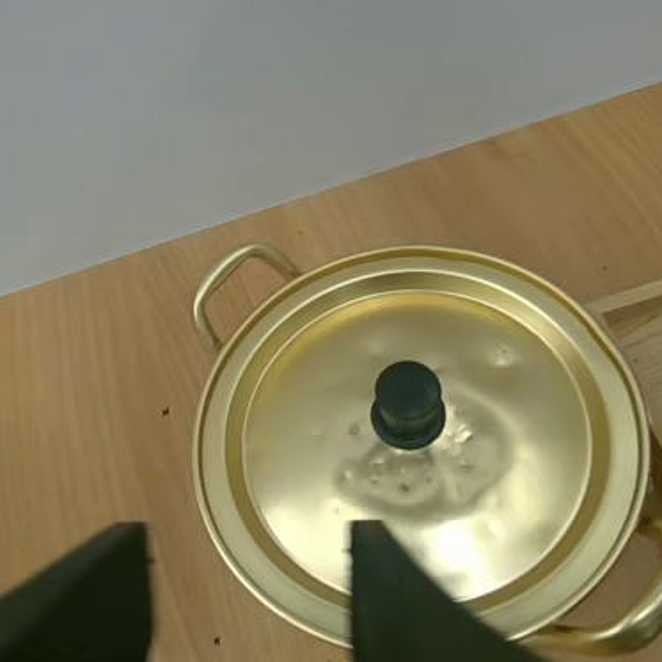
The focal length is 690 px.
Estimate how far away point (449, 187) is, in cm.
41.6
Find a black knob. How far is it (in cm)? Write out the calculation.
Position in the image: (407, 403)
Endpoints: (371, 405), (444, 405)
Span in pixels = 444 - 371 = 73 px
Real span ≈ 2.6 cm
Distance from the camera = focal length * real span / span in pixels = 690 * 2.6 / 73 = 24.6 cm
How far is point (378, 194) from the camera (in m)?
0.421
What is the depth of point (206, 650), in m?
0.304
